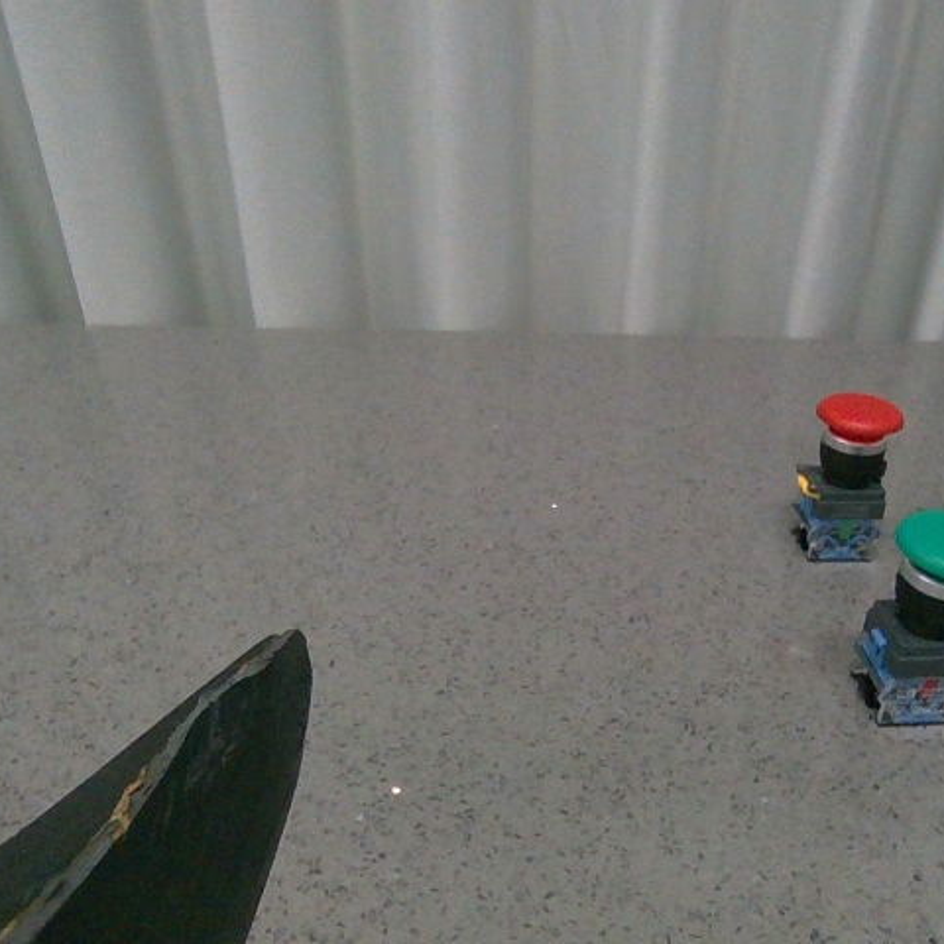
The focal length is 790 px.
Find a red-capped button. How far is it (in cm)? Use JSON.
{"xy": [856, 417], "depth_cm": 35.5}
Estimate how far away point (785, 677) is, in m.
0.32
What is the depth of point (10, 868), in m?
0.06
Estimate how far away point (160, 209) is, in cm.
64.8
